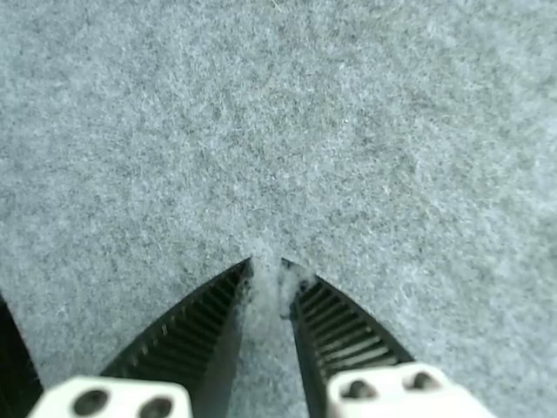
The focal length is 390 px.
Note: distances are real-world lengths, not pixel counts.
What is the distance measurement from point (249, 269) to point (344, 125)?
0.184 feet

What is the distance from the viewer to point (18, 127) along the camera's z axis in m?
0.148

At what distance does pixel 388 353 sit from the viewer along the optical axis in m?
0.087

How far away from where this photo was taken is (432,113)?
12.6cm

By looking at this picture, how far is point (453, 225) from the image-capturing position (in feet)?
0.397

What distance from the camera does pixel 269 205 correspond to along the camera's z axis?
13.1 centimetres

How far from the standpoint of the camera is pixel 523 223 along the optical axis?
11.9 centimetres

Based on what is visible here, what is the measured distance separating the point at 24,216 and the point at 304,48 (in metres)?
0.117

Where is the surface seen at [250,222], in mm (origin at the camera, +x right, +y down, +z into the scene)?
(-9, 5, 131)

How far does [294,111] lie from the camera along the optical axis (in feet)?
0.434

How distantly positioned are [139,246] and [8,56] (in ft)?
0.305

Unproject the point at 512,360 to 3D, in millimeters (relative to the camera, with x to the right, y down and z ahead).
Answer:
(69, 45, 116)

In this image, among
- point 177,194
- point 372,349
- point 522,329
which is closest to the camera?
point 372,349

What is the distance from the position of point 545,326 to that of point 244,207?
9.8cm

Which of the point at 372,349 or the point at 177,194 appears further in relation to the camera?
the point at 177,194

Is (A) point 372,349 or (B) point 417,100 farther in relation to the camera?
(B) point 417,100

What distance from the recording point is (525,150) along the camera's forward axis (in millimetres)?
121

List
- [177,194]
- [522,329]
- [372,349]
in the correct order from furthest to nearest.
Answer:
[177,194]
[522,329]
[372,349]

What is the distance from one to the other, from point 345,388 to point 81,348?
102 millimetres

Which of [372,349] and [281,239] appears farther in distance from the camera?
[281,239]

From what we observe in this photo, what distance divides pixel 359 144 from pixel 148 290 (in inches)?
3.40

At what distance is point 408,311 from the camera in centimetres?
12.0

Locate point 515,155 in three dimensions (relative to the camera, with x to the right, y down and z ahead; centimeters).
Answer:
(7.3, -1.6, 12.1)
